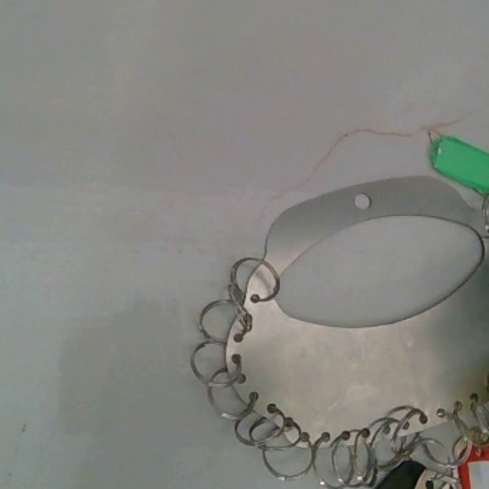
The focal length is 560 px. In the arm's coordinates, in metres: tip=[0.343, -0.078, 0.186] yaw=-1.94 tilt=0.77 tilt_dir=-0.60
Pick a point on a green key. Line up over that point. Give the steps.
Green key: pixel (472, 164)
Going straight down, the gripper lands at: (188, 356)
Gap right in the picture: about 0.149 m
Gap up in the picture: about 0.096 m
Picture right, in the arm's axes = (cos(yaw), sin(yaw)) = (cos(-1.94), sin(-1.94)) = (-0.361, -0.933)
Picture up, in the arm's axes = (-sin(yaw), cos(yaw)) = (0.933, -0.361)
Move = gap right * picture right + gap up * picture up = 0.149 * (-0.361, -0.933) + 0.096 * (0.933, -0.361) = (0.036, -0.174) m
Goal = tip + move = (0.343, -0.078) + (0.036, -0.174) = (0.379, -0.252) m
Distance to move = sqrt(0.036^2 + (-0.174)^2) = 0.178 m
Lined up to begin with (within 0.02 m)? 0.178 >= 0.02, so no
